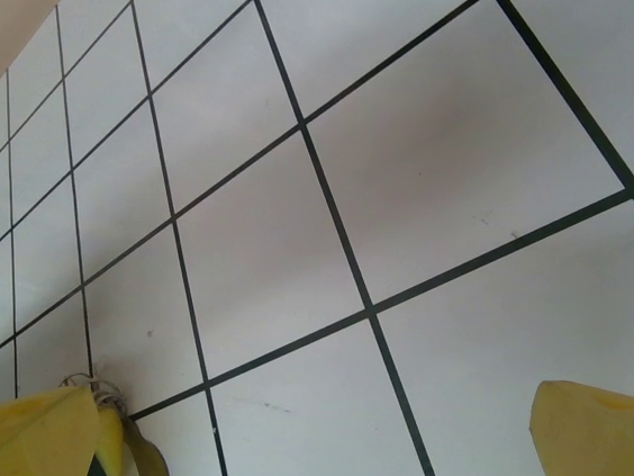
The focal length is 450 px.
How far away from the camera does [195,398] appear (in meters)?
0.228

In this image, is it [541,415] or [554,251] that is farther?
[554,251]

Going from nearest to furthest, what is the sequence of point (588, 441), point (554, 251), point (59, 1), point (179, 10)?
1. point (588, 441)
2. point (554, 251)
3. point (179, 10)
4. point (59, 1)

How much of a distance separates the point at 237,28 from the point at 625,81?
203mm

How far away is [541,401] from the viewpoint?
9.0cm

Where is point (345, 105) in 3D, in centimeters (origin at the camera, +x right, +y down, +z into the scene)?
(1.3, -6.3, 21.2)

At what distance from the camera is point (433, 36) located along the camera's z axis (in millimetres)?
193

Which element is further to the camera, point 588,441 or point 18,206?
point 18,206

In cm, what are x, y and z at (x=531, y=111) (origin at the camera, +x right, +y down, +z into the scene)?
(7.8, -4.6, 16.5)

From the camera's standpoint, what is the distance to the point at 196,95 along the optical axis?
27.5 centimetres

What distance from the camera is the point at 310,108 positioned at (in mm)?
223

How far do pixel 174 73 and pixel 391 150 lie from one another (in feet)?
0.579

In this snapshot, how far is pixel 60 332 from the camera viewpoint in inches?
12.22

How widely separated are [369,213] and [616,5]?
4.45 inches

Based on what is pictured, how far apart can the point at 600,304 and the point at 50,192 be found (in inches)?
15.08

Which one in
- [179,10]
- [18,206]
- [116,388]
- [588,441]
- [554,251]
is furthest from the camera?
[18,206]

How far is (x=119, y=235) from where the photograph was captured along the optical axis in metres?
0.292

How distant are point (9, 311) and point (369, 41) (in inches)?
13.95

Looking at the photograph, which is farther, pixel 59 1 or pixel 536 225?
pixel 59 1

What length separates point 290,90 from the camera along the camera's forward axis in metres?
0.233

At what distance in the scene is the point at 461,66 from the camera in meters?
0.183

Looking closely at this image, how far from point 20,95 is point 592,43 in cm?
48.3

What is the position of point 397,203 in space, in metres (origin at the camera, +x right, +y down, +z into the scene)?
(0.033, -0.015, 0.187)
